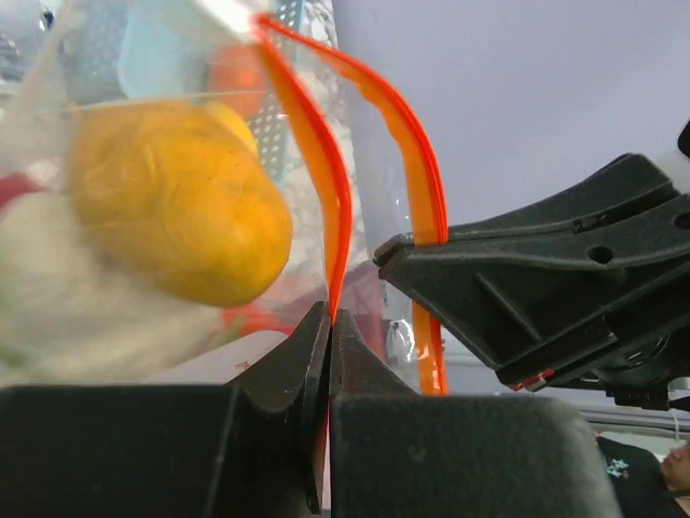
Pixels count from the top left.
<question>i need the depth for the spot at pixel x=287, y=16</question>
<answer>Roughly 21.3 inches</answer>
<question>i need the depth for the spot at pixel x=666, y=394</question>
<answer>Roughly 10.0 inches</answer>
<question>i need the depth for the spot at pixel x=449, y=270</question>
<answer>Roughly 6.1 inches</answer>
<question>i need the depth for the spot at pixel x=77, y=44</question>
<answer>Roughly 14.0 inches</answer>
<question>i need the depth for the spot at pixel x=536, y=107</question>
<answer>Roughly 28.1 inches</answer>
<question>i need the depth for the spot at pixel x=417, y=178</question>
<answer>Roughly 6.2 inches</answer>
